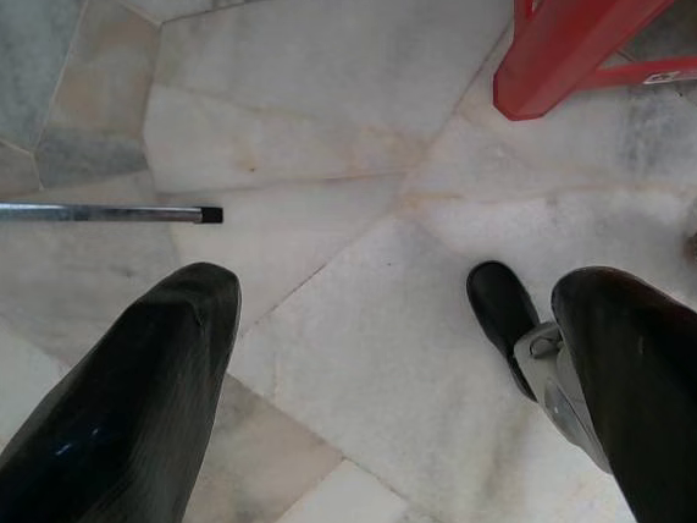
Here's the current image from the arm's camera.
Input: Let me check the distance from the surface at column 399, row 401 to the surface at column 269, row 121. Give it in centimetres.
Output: 42.1 cm
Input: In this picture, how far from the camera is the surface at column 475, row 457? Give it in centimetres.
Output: 67.1 cm
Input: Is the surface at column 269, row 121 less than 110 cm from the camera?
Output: yes
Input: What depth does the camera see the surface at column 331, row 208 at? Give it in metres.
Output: 0.675 m
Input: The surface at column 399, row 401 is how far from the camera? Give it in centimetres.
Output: 68.1 cm
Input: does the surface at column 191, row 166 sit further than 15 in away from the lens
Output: yes
